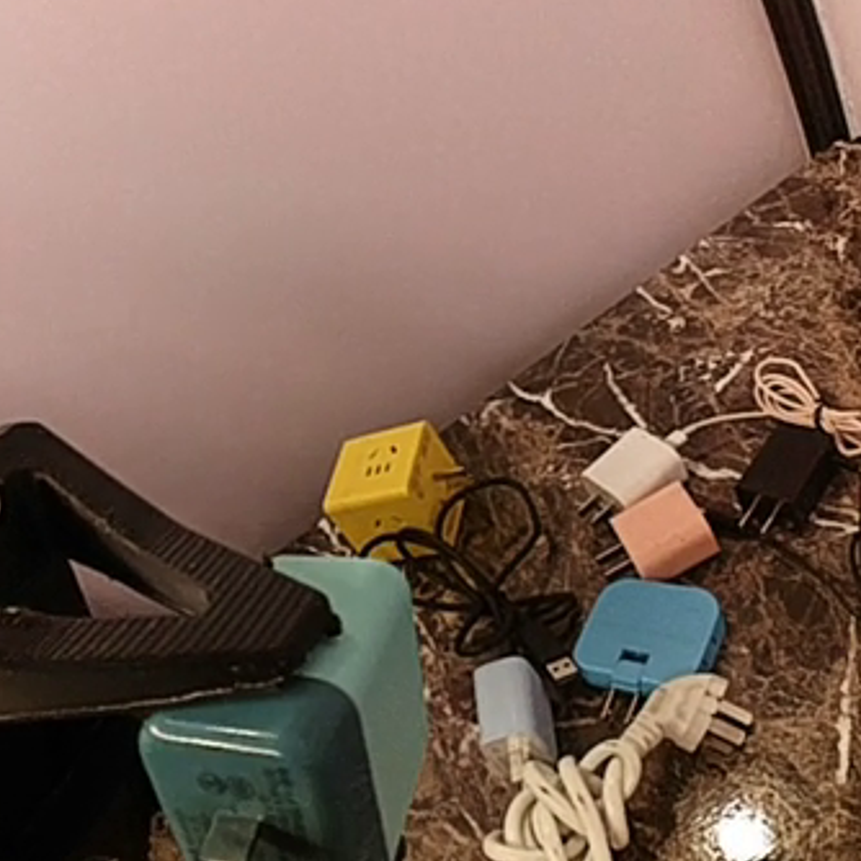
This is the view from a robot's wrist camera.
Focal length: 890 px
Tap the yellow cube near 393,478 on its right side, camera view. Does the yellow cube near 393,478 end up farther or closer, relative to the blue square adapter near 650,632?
farther
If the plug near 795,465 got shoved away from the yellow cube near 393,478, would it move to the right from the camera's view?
yes
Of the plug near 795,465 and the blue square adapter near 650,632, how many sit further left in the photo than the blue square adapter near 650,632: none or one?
none
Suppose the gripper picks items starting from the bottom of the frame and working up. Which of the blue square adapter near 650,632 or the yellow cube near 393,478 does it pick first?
the blue square adapter
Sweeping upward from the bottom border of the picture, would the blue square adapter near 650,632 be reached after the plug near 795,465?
no
